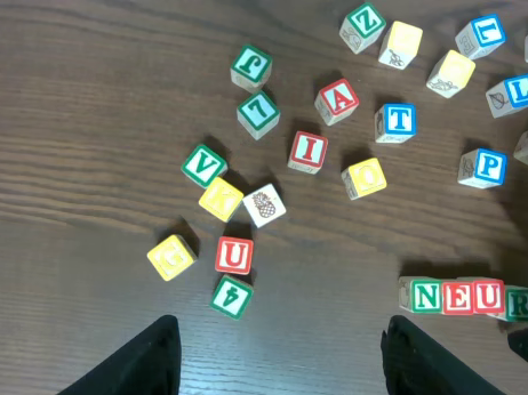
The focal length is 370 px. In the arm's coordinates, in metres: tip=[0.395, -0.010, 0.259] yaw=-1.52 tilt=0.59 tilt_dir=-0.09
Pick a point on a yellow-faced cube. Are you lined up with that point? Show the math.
Yellow-faced cube: at (222, 198)
Where the gripper would land: (251, 275)
Error right in the picture ≈ -0.028 m
Error up in the picture ≈ 0.069 m
Picture right, in the arm's axes = (cos(yaw), sin(yaw)) = (cos(-1.52), sin(-1.52)) = (0.051, -0.999)
Picture up, in the arm's axes = (-sin(yaw), cos(yaw)) = (0.999, 0.051)
Move = error right × picture right + error up × picture up = -0.028 × (0.051, -0.999) + 0.069 × (0.999, 0.051) = (0.068, 0.031) m
Goal = tip + move = (0.395, -0.010) + (0.068, 0.031) = (0.463, 0.021) m
Length of the move = √(0.068² + 0.031²) = 0.075 m
Lined up (within 0.02 m)? 0.075 ≥ 0.02, so no
